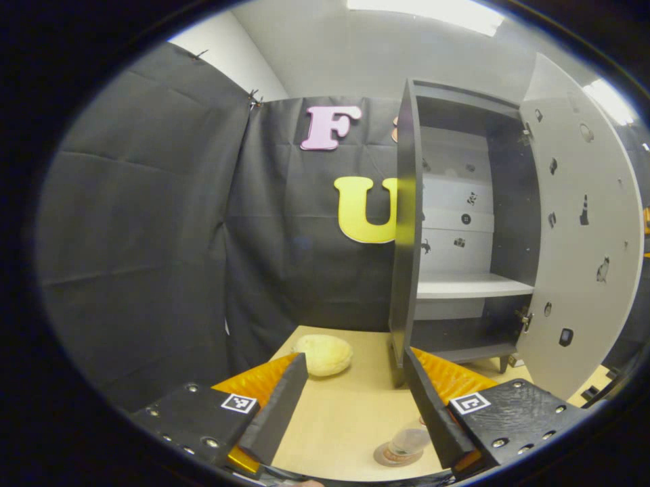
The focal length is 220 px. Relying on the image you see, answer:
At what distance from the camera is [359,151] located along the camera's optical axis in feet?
3.043

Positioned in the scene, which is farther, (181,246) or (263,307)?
(263,307)

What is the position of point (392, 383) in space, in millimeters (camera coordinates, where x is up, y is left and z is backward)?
(-470, -180, -488)

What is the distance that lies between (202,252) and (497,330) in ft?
3.736

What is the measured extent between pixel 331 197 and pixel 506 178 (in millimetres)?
704

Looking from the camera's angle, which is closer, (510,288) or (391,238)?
(510,288)

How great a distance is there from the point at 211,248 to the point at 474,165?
1.143 m

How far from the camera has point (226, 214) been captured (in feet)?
3.134

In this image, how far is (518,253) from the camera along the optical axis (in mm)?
462

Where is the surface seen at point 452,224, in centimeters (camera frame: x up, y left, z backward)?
(8.0, -44.8, -66.7)

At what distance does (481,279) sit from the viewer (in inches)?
20.87

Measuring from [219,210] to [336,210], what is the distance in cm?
52.9

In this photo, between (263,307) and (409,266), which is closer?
(409,266)

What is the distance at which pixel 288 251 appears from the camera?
92.3 centimetres

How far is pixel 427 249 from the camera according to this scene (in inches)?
27.36

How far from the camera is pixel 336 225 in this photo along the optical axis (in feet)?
2.893

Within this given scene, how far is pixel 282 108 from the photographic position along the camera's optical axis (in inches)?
39.01

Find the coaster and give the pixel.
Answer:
[382, 454]
